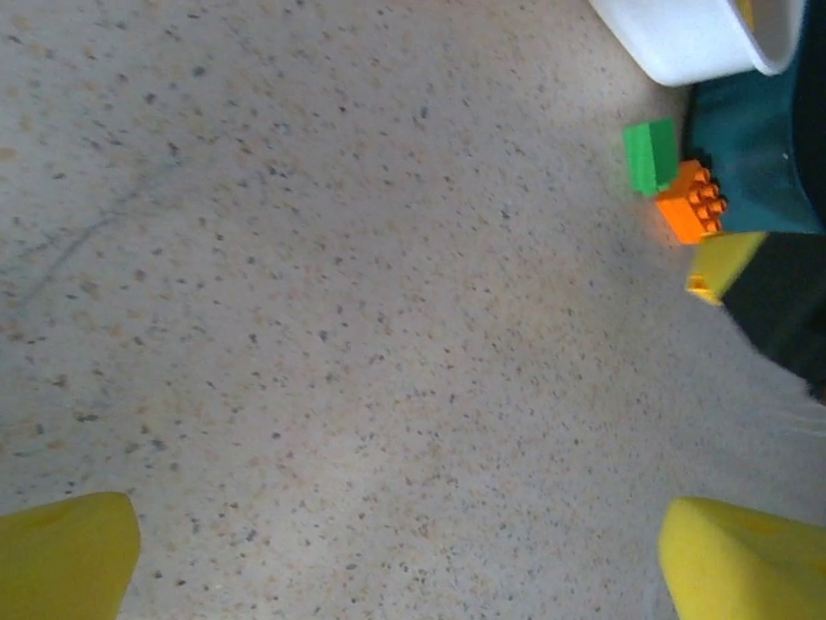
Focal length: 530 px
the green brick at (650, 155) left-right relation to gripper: right
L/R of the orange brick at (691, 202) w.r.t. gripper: right
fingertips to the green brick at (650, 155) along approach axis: 263 millimetres
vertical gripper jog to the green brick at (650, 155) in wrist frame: up: 21 millimetres
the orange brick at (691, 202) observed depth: 338 millimetres
